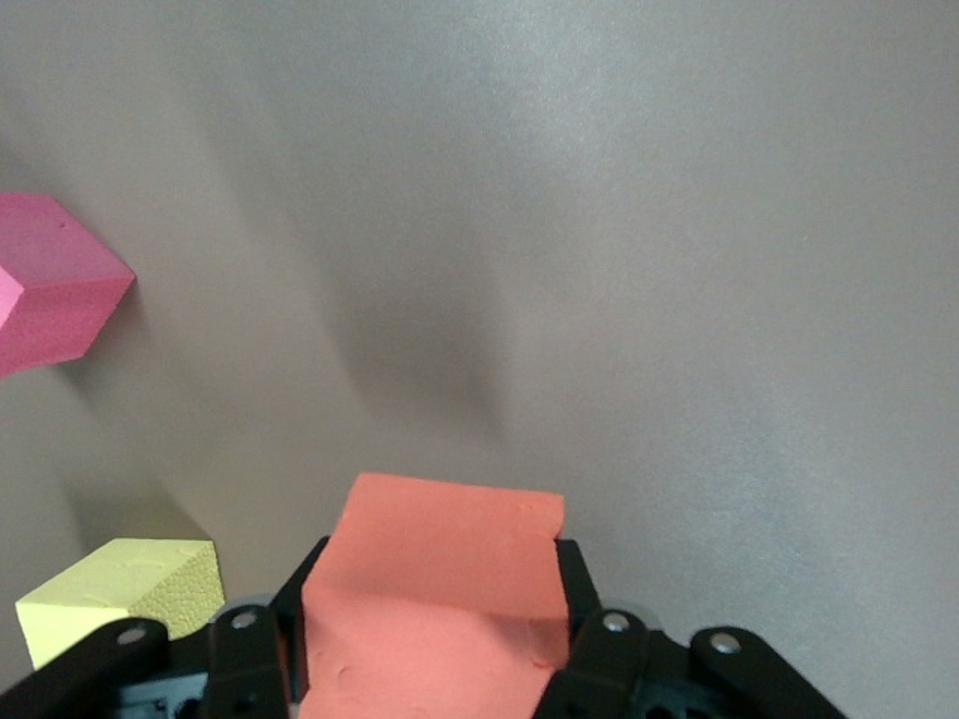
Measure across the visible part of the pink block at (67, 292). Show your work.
Real size ≈ 7.4 cm
Opposite edges: (67, 211), (67, 360)
Size in pixels = 360 − 211 = 149 px
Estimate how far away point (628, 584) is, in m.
0.278
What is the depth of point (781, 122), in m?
0.222
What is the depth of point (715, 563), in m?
0.268
